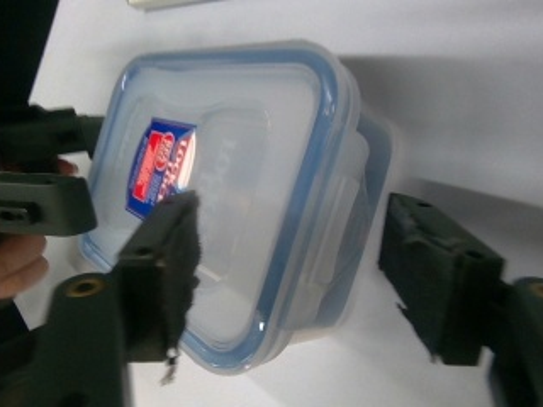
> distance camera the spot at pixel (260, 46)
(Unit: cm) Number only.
10.7
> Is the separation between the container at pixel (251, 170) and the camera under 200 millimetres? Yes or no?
yes
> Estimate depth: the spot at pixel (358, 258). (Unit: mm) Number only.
131
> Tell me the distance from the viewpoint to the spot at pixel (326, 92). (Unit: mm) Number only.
90
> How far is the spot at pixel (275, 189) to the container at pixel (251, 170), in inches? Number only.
0.4
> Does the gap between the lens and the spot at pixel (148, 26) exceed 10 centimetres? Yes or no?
yes
